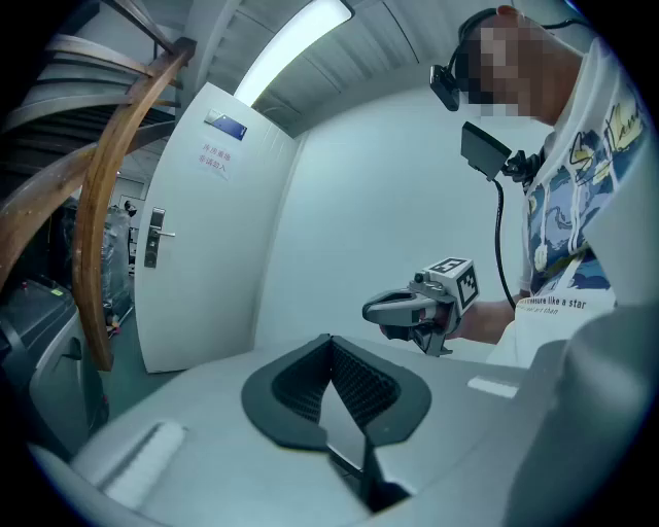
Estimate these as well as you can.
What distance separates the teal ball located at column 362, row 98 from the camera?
This photo doesn't show any teal ball.
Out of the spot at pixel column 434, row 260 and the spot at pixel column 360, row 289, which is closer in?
The spot at pixel column 434, row 260.
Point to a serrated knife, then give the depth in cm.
I don't see a serrated knife.
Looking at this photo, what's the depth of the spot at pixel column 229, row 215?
About 91.7 cm from the camera.
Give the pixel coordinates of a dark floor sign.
I don't see any dark floor sign in this image.
